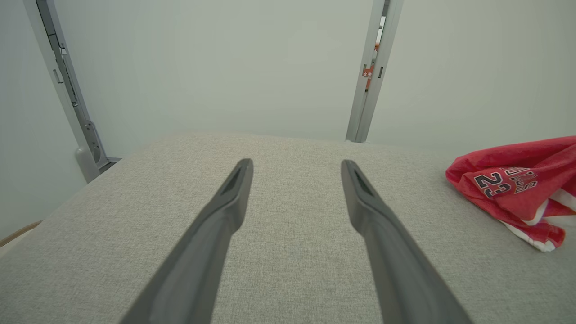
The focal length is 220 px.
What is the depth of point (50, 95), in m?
0.52
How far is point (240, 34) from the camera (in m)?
0.65
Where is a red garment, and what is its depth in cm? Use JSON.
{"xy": [515, 178], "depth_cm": 25.6}
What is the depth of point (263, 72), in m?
0.70
